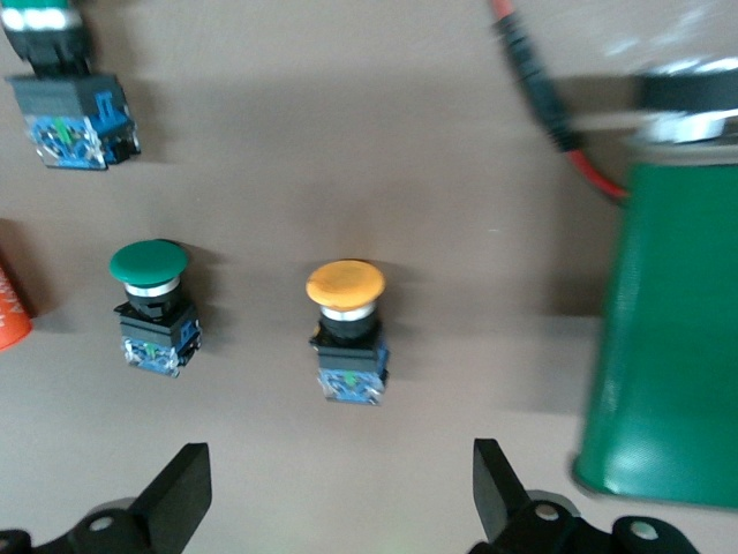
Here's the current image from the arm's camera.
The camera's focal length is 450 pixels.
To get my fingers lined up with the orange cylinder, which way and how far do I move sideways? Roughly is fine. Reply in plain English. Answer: 0.22 m to the left, more or less.
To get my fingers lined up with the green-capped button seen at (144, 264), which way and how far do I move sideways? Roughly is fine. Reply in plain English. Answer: 0.11 m to the left, more or less.
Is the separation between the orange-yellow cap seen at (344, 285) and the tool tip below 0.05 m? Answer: No
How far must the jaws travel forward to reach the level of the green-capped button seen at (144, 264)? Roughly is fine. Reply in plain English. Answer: About 0.08 m, forward only.
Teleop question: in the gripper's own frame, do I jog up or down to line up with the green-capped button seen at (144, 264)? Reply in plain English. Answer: Go up.
